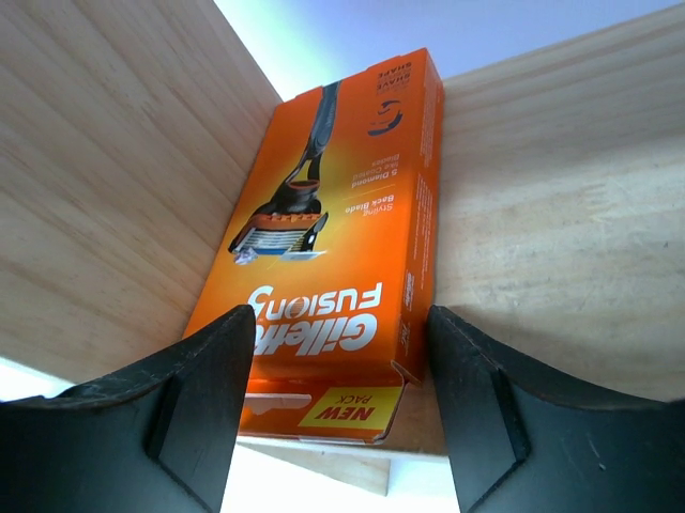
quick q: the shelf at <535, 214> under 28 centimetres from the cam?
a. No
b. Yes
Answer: b. Yes
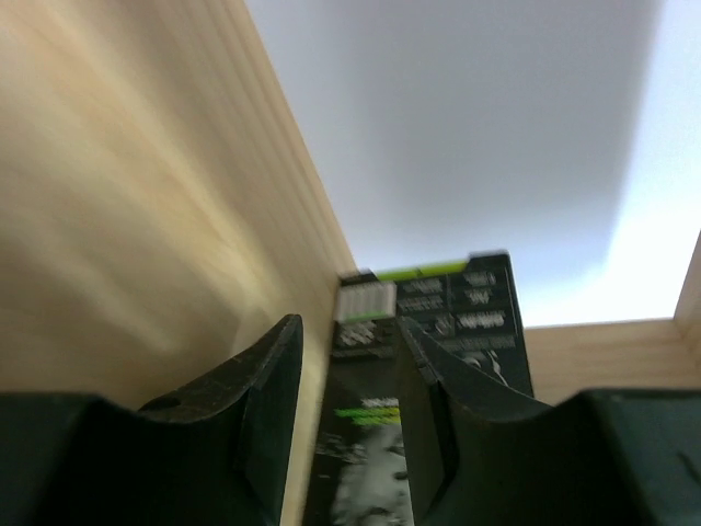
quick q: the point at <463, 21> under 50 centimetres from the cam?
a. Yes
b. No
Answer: a. Yes
